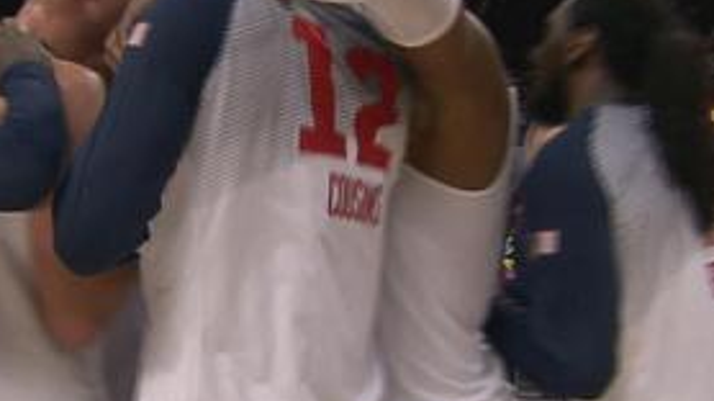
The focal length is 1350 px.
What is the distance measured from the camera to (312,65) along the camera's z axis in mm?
1548

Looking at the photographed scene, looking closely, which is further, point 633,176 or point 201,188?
point 633,176

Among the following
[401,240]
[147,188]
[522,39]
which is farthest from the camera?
[522,39]

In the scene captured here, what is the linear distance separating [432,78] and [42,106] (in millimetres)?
463

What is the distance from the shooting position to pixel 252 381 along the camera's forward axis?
1.49m

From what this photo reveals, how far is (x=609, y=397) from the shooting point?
6.03 ft

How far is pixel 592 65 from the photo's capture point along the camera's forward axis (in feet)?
6.31

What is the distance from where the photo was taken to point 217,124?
1504 millimetres

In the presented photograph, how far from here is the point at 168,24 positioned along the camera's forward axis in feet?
4.80

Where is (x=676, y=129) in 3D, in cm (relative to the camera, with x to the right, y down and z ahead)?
(43, -10, 183)

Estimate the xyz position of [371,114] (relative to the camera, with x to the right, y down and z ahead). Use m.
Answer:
(0.02, -0.10, 1.59)

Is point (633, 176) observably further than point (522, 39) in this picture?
No

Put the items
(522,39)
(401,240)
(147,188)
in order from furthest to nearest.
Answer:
(522,39) > (401,240) > (147,188)

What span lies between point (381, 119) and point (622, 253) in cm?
42

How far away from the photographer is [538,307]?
5.98 ft

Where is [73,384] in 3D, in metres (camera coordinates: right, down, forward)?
(-0.37, 0.24, 1.76)

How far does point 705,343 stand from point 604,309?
0.48 ft

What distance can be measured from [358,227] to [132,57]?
0.33 m

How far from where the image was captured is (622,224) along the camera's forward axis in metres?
1.81

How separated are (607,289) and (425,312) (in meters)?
0.24

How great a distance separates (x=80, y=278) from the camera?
1.65 m

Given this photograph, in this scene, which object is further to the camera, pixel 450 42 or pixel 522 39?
pixel 522 39

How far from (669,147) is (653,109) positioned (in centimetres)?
6
